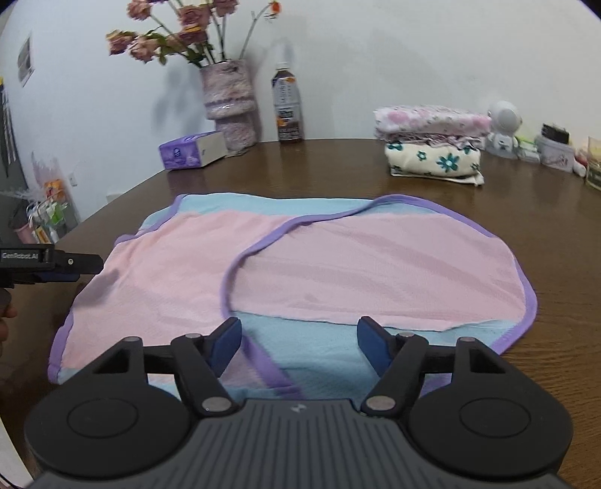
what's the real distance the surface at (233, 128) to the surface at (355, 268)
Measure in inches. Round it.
22 inches

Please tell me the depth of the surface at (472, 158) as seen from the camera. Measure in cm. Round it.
33 centimeters

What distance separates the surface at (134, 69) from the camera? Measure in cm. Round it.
72 centimeters

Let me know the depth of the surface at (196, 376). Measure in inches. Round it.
3 inches

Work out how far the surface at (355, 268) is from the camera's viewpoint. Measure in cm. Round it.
23 centimeters

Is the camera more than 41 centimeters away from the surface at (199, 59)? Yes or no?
Yes

